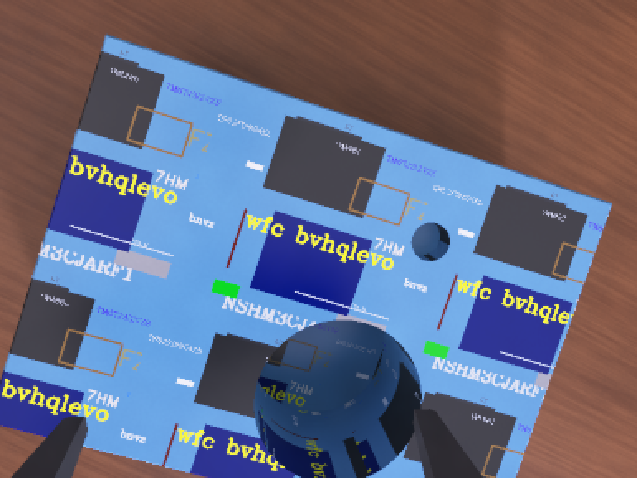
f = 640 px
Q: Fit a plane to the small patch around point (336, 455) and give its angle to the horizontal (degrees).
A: About 90°.
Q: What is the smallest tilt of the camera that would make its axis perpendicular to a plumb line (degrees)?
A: About 77°.
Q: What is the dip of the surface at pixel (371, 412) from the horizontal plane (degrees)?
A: About 90°.
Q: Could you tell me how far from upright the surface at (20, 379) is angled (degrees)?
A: About 90°.
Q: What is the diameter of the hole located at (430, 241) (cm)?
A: About 1cm.
